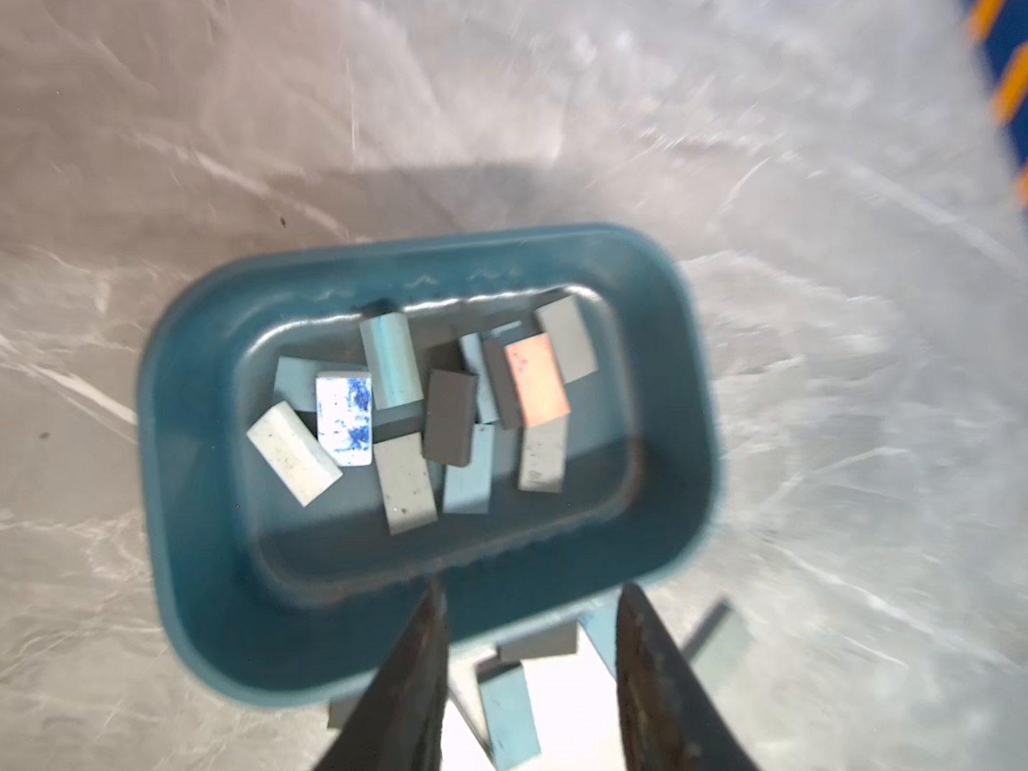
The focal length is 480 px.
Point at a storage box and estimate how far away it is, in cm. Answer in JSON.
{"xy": [197, 452], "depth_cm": 20.7}
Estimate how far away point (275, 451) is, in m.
0.231
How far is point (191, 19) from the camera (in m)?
0.261
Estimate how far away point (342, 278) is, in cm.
22.2
